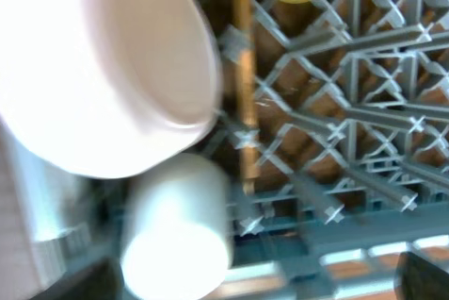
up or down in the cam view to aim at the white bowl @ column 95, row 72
up
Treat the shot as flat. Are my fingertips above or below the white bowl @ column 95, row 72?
below
